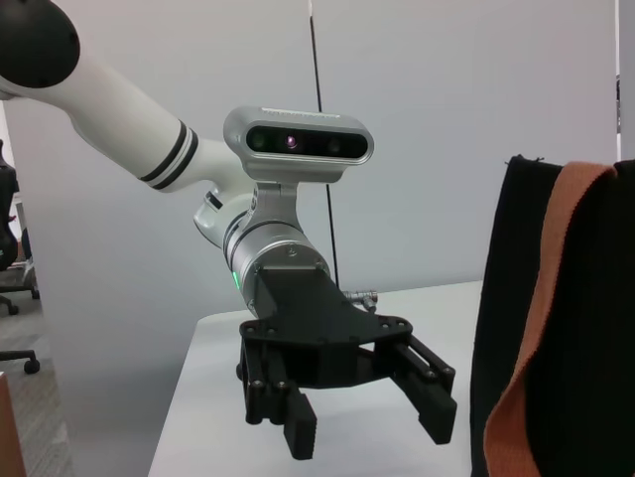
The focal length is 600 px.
120 cm: is the spot at pixel (119, 269) farther than that from the camera?

no

Need to know how much deeper the spot at pixel (117, 456) is than the spot at pixel (513, 228). In cm, please.

60.8

Is it more than 100 cm from the camera to the spot at pixel (226, 403)?

no

How far would I have to move to get from the spot at pixel (119, 269) to the spot at pixel (226, 403) in a straight line in cm?

32.8

Less than 160 cm from the camera: is that where the spot at pixel (346, 90) is?

yes

Is the spot at pixel (236, 353) further away from the camera than the spot at pixel (117, 212)?

no

